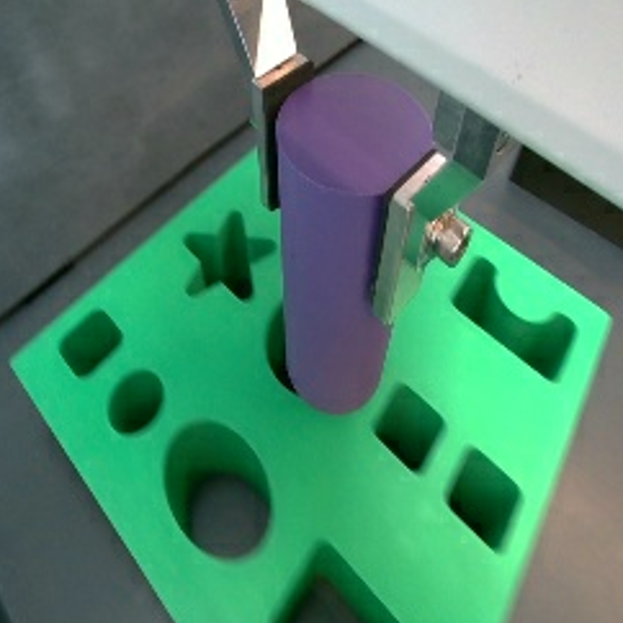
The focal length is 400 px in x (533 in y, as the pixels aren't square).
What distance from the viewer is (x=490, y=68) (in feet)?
0.230

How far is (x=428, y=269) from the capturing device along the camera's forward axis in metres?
0.237

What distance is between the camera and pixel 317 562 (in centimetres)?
18.3

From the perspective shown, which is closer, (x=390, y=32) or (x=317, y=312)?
(x=390, y=32)

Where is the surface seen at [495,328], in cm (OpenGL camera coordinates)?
(10.9, -0.7, -23.8)

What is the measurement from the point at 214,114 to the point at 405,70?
21.3 centimetres

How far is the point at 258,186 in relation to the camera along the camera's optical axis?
0.268 m

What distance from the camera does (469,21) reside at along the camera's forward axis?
0.071m

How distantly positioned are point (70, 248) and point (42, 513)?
14.4 cm

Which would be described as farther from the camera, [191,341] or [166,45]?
[166,45]

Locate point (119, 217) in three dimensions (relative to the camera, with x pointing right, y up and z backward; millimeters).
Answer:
(-150, 55, -313)

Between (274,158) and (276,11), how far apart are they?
0.034 meters

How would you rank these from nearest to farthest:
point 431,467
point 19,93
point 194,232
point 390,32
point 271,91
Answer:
1. point 390,32
2. point 271,91
3. point 431,467
4. point 194,232
5. point 19,93

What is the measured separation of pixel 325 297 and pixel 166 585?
10.6 cm

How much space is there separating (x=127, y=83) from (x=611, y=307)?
1.270ft

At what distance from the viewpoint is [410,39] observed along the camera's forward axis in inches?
3.09

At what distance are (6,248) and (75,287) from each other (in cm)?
4.5

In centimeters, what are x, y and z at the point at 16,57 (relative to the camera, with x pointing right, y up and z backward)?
(-20.1, 13.0, -27.3)

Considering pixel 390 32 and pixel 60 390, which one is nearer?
pixel 390 32

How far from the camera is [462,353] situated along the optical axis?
210mm

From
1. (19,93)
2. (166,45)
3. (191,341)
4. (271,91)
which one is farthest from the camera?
(166,45)

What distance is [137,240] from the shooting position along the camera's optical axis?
1.015ft

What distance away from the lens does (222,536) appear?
0.694 feet
